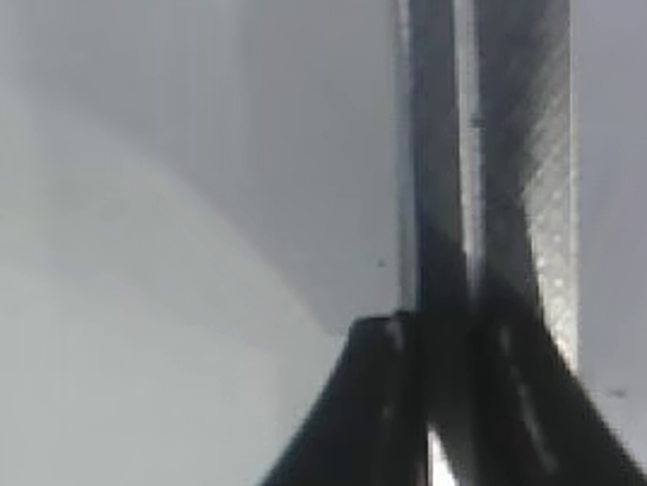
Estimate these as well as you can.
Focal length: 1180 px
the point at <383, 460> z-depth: 9.1 cm.
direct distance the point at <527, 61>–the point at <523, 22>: 0.4 cm.
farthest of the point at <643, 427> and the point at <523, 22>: The point at <643, 427>.
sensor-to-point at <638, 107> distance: 11.1 cm.
